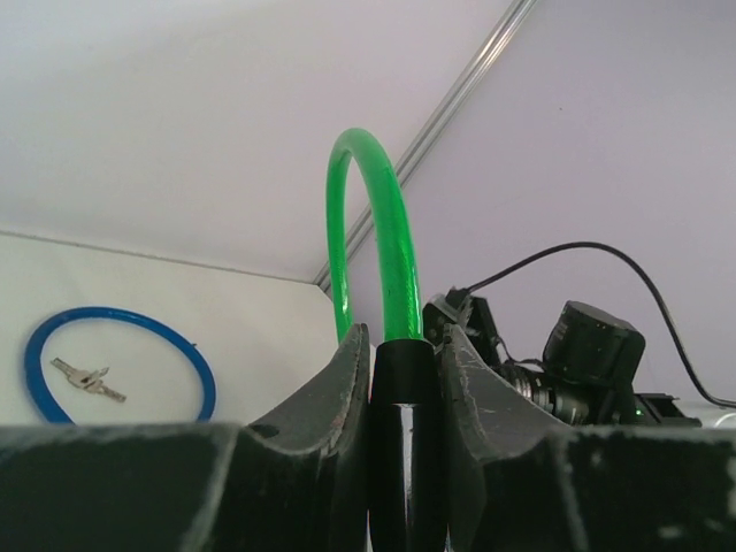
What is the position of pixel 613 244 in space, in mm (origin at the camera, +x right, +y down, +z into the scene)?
(406, -52, 779)

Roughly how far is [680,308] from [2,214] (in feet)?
2.98

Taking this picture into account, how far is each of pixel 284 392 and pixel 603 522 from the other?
63.5 centimetres

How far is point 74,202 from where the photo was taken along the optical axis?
637 mm

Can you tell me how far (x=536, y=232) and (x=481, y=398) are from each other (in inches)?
32.19

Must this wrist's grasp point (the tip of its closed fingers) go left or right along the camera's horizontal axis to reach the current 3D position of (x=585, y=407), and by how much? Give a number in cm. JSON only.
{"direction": "right", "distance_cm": 16.6}

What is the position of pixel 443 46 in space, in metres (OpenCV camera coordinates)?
(0.134, -0.404, 0.858)

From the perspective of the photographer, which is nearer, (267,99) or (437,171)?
(267,99)

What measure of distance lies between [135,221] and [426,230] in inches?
19.93

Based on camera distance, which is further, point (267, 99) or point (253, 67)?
point (267, 99)

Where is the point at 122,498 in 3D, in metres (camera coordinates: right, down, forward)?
(-0.016, 0.015, 0.034)

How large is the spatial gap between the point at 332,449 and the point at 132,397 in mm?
480

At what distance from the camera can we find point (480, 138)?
928mm

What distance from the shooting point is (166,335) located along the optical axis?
0.59m

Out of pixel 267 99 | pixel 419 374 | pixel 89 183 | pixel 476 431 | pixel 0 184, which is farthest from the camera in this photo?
pixel 267 99

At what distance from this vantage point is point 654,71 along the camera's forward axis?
0.77m

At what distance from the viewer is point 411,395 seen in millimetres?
114

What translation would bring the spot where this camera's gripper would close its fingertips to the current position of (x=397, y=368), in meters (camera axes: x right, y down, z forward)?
(-0.006, 0.004, -0.032)

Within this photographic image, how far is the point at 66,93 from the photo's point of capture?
556mm

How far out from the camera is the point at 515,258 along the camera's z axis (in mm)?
867

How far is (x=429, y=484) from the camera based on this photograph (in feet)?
0.35

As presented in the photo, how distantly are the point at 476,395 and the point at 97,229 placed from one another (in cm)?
70.3

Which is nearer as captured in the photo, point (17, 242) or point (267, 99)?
point (17, 242)

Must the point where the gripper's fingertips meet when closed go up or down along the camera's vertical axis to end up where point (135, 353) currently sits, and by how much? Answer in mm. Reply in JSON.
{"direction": "down", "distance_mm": 63}

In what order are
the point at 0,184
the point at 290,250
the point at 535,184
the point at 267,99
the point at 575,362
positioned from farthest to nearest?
the point at 290,250 → the point at 535,184 → the point at 267,99 → the point at 0,184 → the point at 575,362

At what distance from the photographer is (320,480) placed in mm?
63

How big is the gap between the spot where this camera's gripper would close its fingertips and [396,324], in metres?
0.03
